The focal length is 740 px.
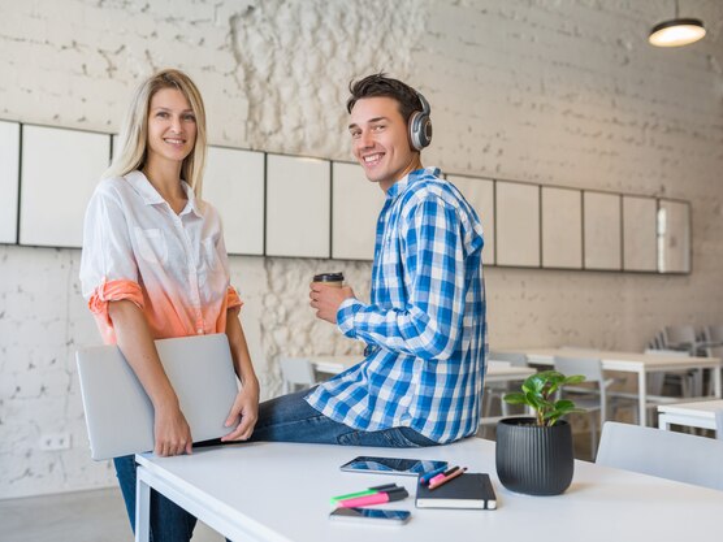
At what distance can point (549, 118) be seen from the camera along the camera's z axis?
640 cm

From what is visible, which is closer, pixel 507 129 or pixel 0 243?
pixel 0 243

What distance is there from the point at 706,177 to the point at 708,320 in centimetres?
145

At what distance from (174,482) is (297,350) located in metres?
3.66

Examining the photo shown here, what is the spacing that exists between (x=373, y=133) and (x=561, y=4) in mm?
5538

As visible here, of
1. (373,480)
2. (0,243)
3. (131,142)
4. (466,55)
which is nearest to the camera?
(373,480)

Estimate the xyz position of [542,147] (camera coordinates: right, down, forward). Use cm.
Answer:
(155, -105, 634)

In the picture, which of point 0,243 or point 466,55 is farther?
point 466,55

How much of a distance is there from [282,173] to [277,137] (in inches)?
10.4

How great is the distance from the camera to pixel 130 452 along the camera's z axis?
59.2 inches

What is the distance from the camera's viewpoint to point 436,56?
5753 mm

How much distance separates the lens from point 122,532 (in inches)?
134

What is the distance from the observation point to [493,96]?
19.9ft

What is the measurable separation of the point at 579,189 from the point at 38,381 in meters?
4.58

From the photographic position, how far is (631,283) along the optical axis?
6863 millimetres

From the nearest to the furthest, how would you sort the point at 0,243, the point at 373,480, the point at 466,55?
the point at 373,480 → the point at 0,243 → the point at 466,55

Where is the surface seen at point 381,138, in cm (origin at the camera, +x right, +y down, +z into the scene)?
(5, -30, 166)

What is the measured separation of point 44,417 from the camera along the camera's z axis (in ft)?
13.7

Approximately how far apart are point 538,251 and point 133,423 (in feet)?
16.7

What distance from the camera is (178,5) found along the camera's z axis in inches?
185

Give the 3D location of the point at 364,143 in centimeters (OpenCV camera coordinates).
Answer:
(1, -29, 167)

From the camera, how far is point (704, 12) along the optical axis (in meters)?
7.70

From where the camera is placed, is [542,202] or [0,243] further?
[542,202]
